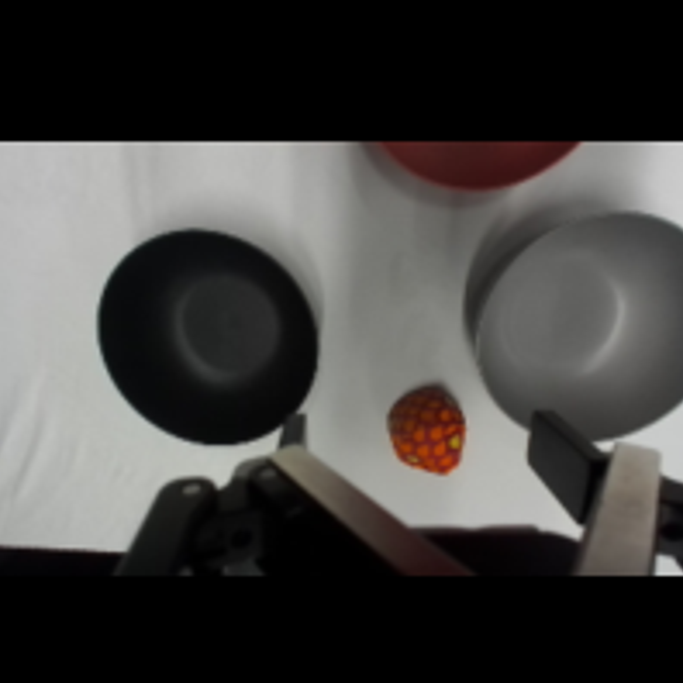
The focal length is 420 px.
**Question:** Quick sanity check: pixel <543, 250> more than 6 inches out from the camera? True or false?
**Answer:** True.

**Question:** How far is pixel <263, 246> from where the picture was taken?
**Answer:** 14.5 inches.

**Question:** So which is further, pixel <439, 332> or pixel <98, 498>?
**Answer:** Pixel <98, 498>.

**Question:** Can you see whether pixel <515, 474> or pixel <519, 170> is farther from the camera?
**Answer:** Pixel <515, 474>.

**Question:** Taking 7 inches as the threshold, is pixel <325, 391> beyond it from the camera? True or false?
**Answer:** True.

